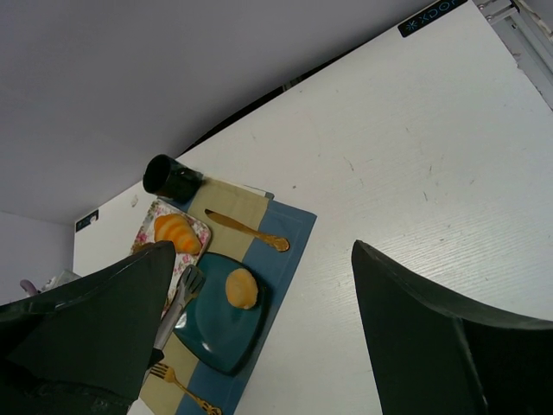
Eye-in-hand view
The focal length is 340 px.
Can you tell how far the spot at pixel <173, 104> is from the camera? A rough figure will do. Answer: 71 centimeters
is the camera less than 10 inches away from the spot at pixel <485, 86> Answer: No
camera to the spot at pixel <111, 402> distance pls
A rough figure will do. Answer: 10 centimeters
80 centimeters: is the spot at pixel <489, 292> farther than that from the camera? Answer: No
